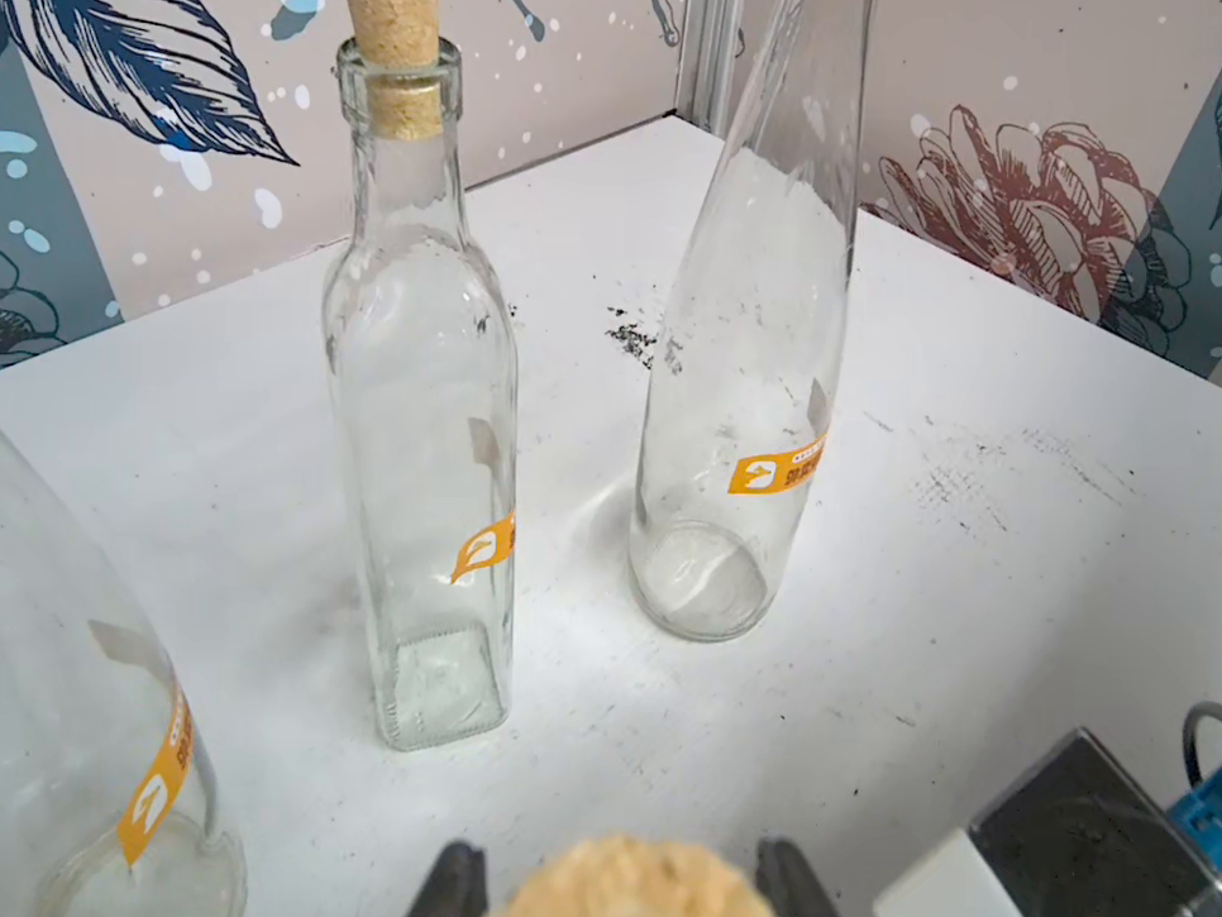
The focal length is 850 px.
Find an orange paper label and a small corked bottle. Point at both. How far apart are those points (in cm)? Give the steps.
Orange paper label: pixel (161, 787), depth ≈ 22.3 cm
Small corked bottle: pixel (423, 361), depth ≈ 23.6 cm
Gap in the image plane ≈ 12.4 cm
Depth gap = 23.6 - 22.3 = 1.3 cm
Distance = √(gap in the image plane² + depth gap²) = √(12.4² + 1.3²) = 12.5 cm
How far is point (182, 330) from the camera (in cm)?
53.3
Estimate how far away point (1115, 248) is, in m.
0.66
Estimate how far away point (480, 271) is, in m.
0.24
